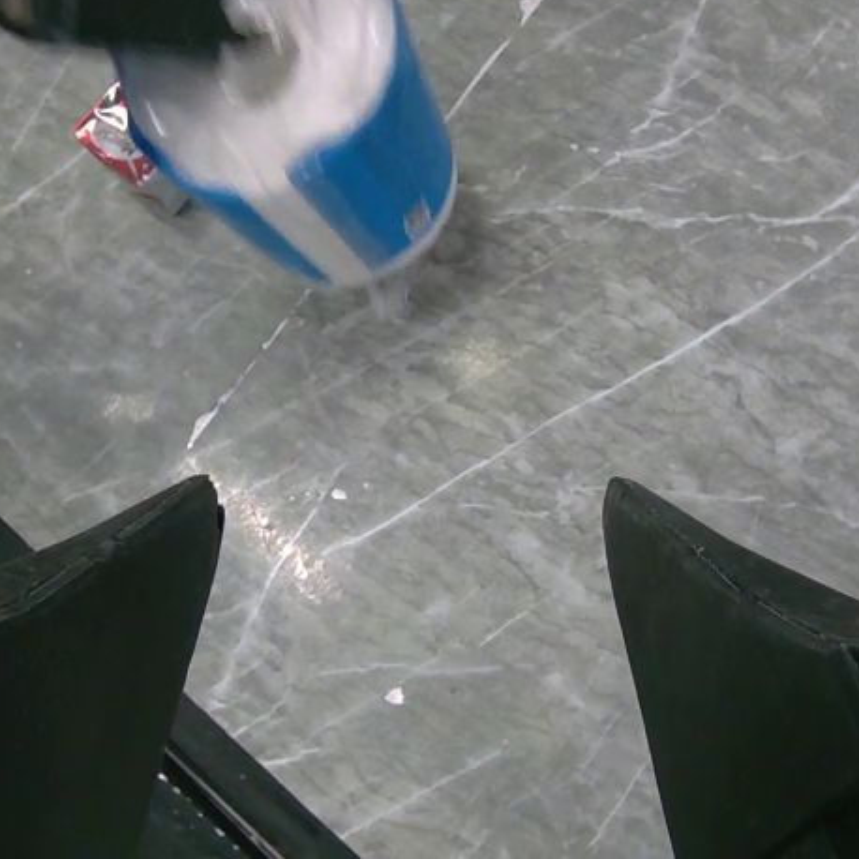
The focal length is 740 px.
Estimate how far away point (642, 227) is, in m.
0.390
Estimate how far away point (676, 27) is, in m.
0.403
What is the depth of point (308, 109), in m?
0.251
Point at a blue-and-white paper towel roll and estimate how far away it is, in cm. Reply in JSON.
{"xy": [314, 141], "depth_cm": 24.8}
